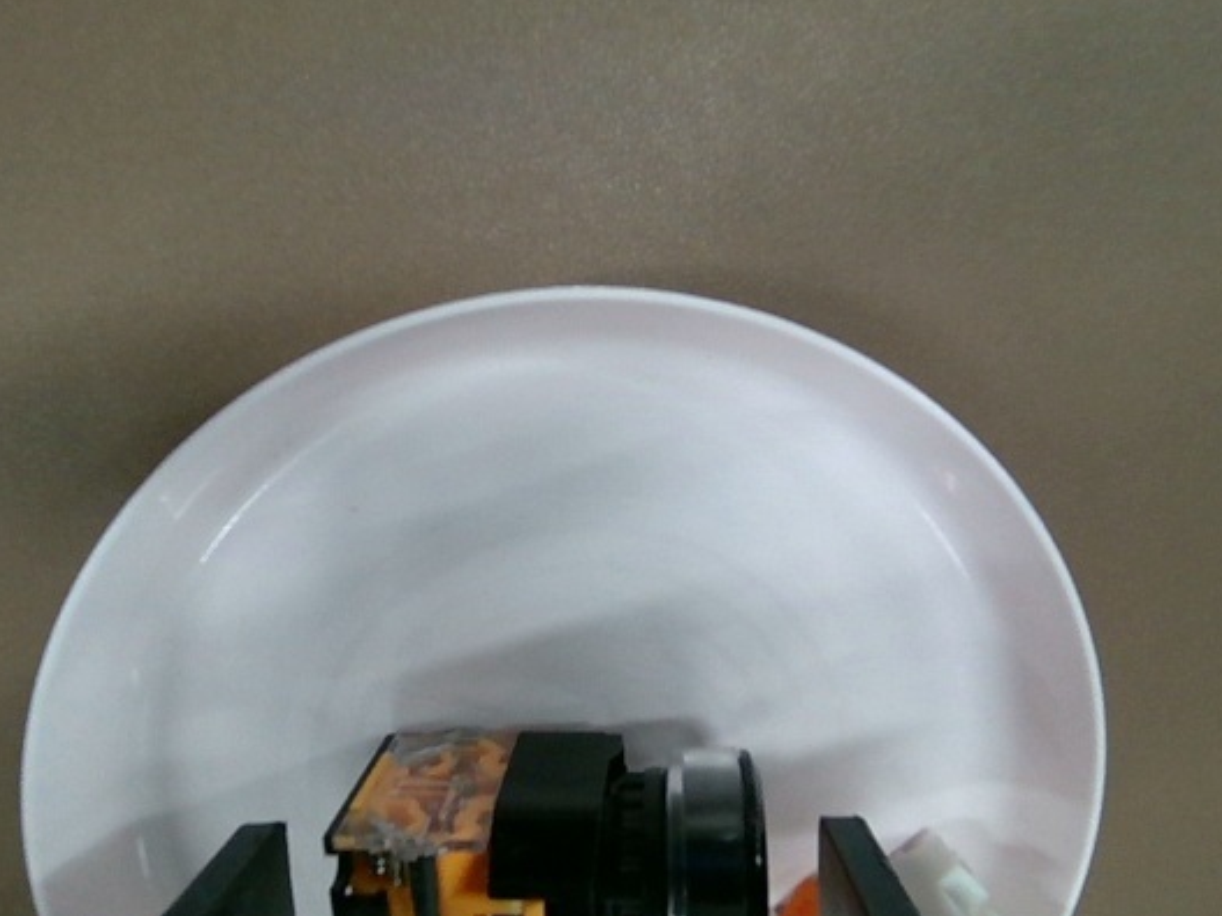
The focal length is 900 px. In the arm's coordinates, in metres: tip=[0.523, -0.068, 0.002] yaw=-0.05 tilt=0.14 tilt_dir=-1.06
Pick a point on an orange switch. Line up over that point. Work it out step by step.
Orange switch: at (546, 859)
Spot straight below the gripper: (553, 835)
Error right in the image: about -0.002 m
Error up in the image: about 0.011 m (measured in the arm's xy plane; from this camera angle, the point appears below the landing spot)
Image right, in the arm's axes = (cos(yaw), sin(yaw)) = (cos(-0.05), sin(-0.05)) = (0.999, -0.050)
Image up, in the arm's axes = (-sin(yaw), cos(yaw)) = (0.050, 0.999)
Move = error right * image right + error up * image up = -0.002 * (0.999, -0.050) + 0.011 * (0.050, 0.999) = (-0.001, 0.011) m
Goal = tip + move = (0.523, -0.068) + (-0.001, 0.011) = (0.522, -0.057) m
Length of the move = sqrt((-0.001)^2 + 0.011^2) = 0.011 m
Lined up before the move (within 0.02 m)? 0.011 < 0.02, so yes
